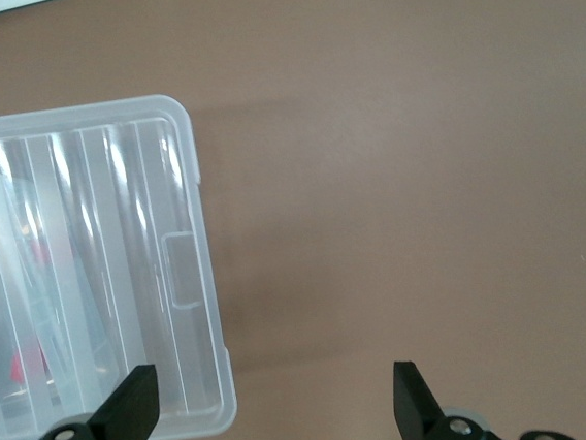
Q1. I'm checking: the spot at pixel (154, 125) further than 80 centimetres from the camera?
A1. No

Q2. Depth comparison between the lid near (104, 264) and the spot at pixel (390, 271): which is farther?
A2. spot at pixel (390, 271)

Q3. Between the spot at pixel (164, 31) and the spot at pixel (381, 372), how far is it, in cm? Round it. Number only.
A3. 62

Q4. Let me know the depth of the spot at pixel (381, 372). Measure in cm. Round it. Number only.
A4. 63

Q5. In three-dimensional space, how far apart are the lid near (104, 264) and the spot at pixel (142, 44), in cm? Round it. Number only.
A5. 34

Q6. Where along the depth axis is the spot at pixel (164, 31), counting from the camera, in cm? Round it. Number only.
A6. 60

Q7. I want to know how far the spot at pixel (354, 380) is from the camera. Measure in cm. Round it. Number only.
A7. 64

